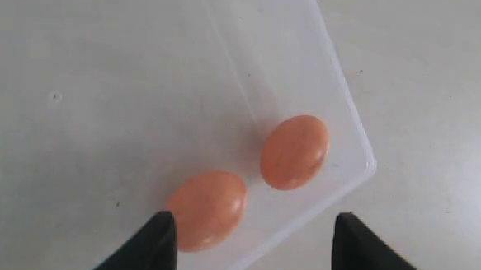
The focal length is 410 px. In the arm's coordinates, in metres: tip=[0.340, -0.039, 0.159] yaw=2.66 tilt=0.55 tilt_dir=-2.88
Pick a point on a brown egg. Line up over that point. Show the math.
Brown egg: at (206, 206)
Going straight down, the gripper lands at: (152, 178)
Offset right in the picture ≈ 0.023 m
Offset up in the picture ≈ -0.013 m
Picture right, in the arm's axes = (cos(yaw), sin(yaw)) = (cos(2.66), sin(2.66)) = (-0.886, 0.463)
Picture up, in the arm's axes = (-sin(yaw), cos(yaw)) = (-0.463, -0.886)
Move = offset right × picture right + offset up × picture up = 0.023 × (-0.886, 0.463) + (-0.013) × (-0.463, -0.886) = (-0.014, 0.022) m
Goal = tip + move = (0.340, -0.039) + (-0.014, 0.022) = (0.326, -0.017) m
Length of the move = √((-0.014)² + 0.022²) = 0.026 m
Lined up before the move (within 0.02 m)? 0.026 ≥ 0.02, so no
